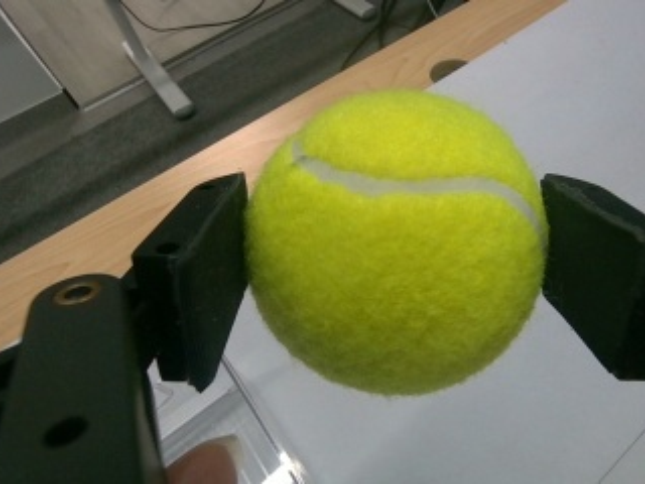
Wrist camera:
- camera range to the spot at (331, 63): 1.58 m
- distance camera to the spot at (39, 111): 1.60 m
- distance from camera to the spot at (593, 386): 0.24 m
- excess range of the spot at (103, 124) relative to the spot at (587, 446): 1.34 m
- farther of the spot at (57, 136) and the spot at (627, 178): the spot at (57, 136)
- the spot at (593, 386) → the spot at (627, 178) length: 0.17 m
- dist the spot at (103, 124) to the spot at (331, 63): 0.81 m
